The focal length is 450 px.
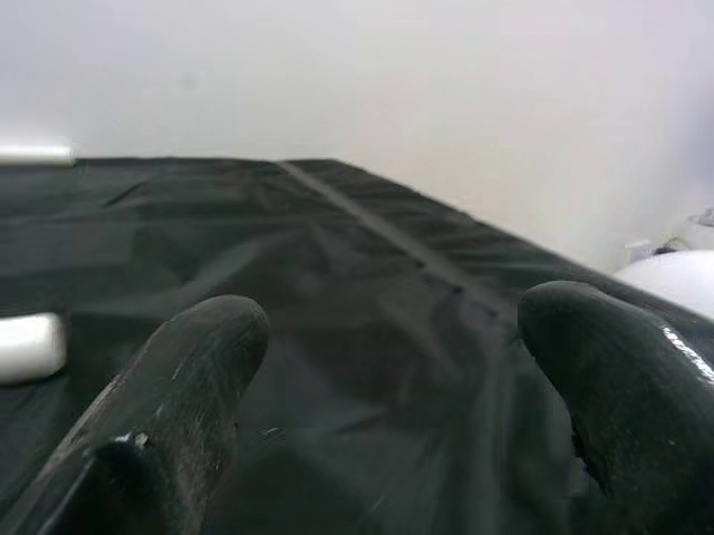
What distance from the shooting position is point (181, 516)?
0.06 meters

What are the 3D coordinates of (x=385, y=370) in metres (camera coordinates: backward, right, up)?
(-0.214, 0.014, -0.053)

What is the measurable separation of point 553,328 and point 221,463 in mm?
66

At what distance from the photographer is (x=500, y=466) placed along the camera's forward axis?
0.17m

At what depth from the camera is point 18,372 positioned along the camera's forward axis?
18.7cm

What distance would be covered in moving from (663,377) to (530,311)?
0.112 ft

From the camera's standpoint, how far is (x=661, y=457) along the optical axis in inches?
2.44

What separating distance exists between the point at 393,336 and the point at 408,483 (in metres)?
0.10

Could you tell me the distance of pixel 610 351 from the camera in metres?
0.07

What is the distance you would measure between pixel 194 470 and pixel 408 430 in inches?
5.00

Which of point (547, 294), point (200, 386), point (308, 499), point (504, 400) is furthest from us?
point (504, 400)

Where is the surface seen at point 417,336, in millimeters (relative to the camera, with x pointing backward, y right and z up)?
(-247, 34, -42)

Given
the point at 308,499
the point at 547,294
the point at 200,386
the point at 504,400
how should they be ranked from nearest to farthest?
the point at 200,386, the point at 547,294, the point at 308,499, the point at 504,400

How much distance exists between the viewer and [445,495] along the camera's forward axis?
15.3 centimetres

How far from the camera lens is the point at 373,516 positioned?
143 millimetres

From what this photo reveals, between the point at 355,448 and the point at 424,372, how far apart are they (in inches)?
2.32

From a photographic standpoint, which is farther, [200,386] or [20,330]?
[20,330]

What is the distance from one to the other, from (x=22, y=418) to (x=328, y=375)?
12.1cm

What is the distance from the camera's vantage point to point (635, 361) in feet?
0.22

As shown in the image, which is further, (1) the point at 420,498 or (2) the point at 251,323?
(1) the point at 420,498

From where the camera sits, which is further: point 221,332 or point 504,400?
point 504,400

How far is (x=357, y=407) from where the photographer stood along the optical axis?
0.19 m

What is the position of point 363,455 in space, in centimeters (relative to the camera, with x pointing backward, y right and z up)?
(-16.6, 0.3, -7.2)
